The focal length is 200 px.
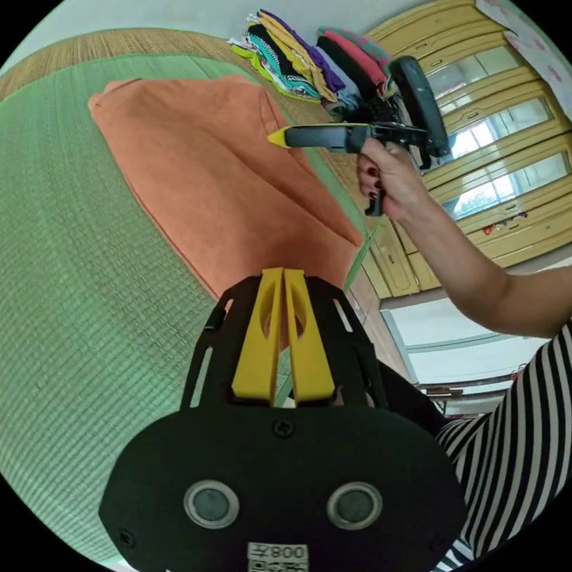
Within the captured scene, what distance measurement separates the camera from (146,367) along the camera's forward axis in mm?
230

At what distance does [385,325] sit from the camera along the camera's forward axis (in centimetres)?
240.4

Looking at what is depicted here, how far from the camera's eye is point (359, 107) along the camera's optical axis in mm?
853

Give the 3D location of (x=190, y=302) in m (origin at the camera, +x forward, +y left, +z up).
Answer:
(0.309, 0.157, -0.028)

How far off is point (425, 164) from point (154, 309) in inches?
56.23

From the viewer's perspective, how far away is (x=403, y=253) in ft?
5.850

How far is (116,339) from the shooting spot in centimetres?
21.3

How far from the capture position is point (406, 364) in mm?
2690

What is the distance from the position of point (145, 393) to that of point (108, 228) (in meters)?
0.258

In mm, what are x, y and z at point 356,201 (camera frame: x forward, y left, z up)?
(781, -303, 359)

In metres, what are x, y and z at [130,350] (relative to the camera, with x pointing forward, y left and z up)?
(0.223, 0.217, -0.092)

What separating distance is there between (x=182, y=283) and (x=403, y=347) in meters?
3.023

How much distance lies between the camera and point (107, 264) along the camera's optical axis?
227mm

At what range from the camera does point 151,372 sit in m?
0.232

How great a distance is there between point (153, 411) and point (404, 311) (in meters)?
2.465

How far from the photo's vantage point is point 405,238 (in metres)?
1.659
